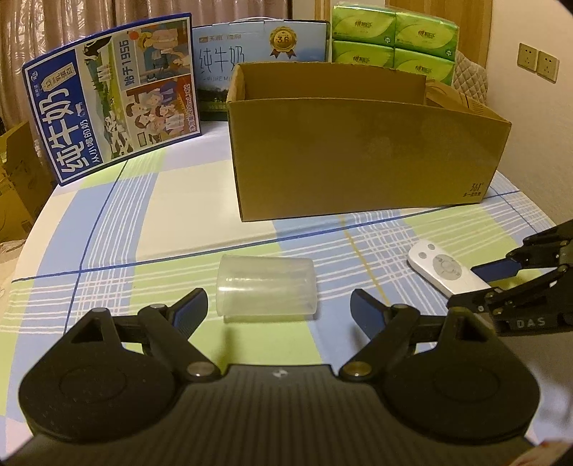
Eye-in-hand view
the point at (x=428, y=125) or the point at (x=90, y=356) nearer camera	The point at (x=90, y=356)
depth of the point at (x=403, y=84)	0.373 meters
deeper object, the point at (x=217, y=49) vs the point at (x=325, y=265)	The point at (x=217, y=49)
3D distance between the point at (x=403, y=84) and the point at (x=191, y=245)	0.413 meters
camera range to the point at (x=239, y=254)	0.245 meters
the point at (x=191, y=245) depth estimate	0.252 meters
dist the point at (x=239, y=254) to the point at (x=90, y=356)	0.192 meters
